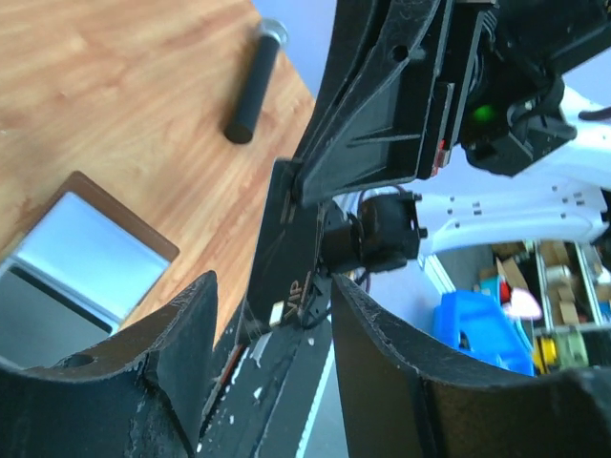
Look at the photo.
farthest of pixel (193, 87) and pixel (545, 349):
pixel (545, 349)
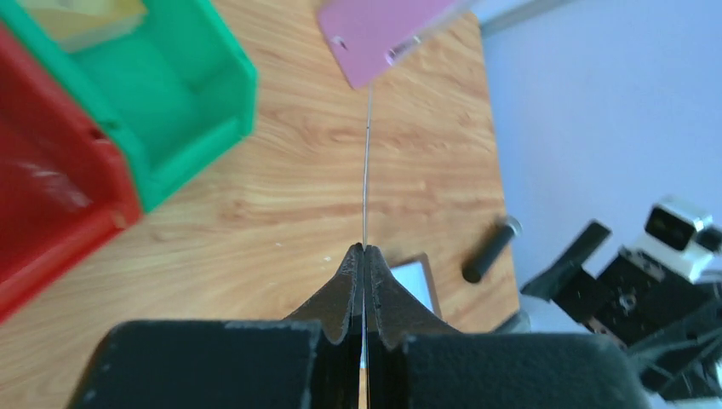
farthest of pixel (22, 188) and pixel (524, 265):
pixel (524, 265)
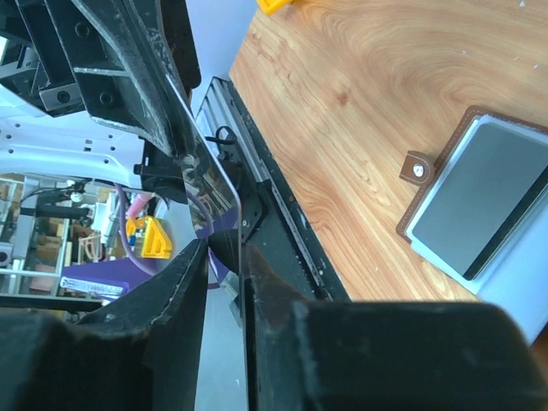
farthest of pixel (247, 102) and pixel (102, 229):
pixel (102, 229)
